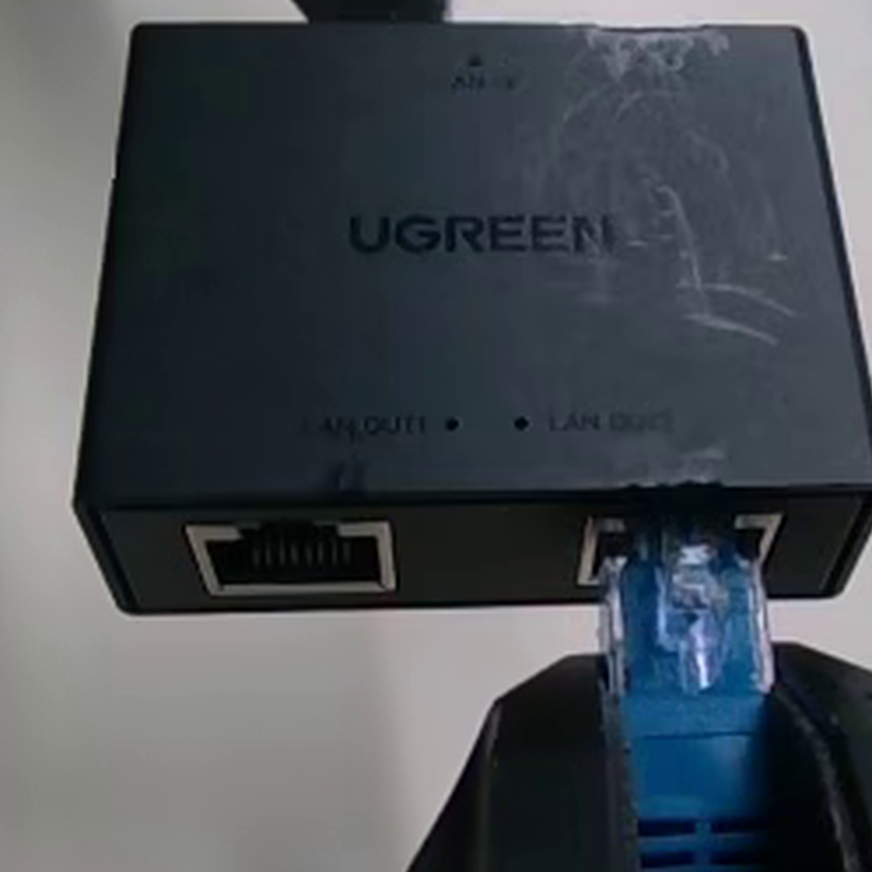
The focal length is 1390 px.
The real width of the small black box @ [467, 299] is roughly 2 inches.
